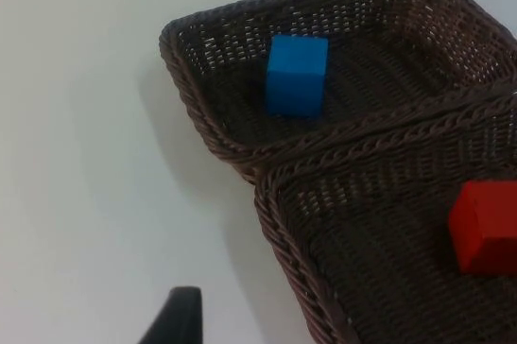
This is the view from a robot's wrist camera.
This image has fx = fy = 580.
Prompt: What's the blue cube's width? Tell me briefly.
Response: Best guess: 1.9 in.

Prompt: Give me a length estimate for the blue cube. Tell me briefly.
Response: 2.7 in, roughly.

